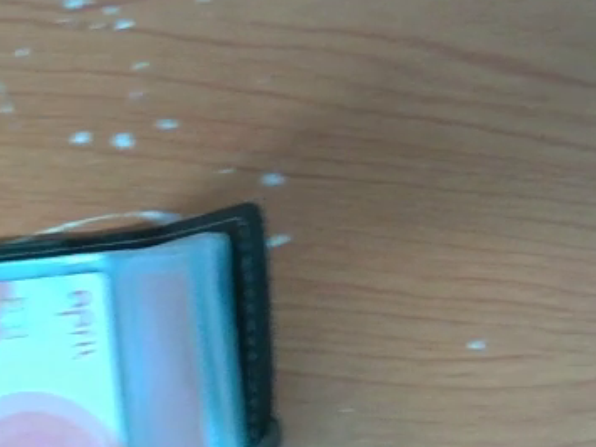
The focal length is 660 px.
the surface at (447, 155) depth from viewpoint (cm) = 20
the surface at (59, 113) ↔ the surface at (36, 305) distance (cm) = 6
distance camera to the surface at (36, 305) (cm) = 18
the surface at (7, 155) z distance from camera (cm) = 19
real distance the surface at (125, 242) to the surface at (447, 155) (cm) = 10
